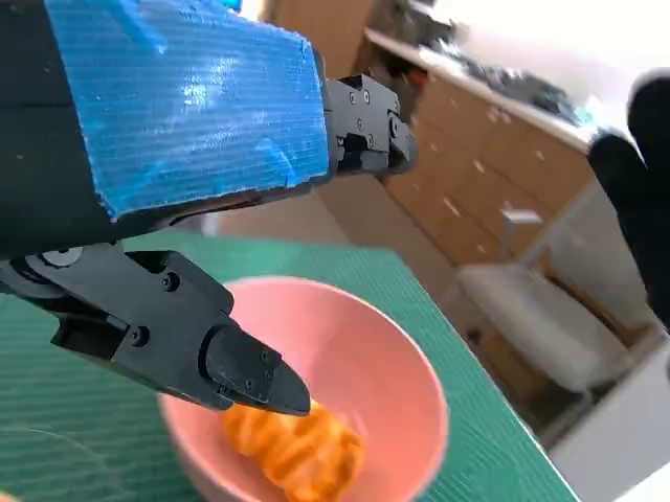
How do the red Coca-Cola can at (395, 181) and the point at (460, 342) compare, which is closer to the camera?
No red Coca-Cola can in view.
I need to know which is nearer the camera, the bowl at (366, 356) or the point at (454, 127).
bowl at (366, 356)
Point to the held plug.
Not in this picture.
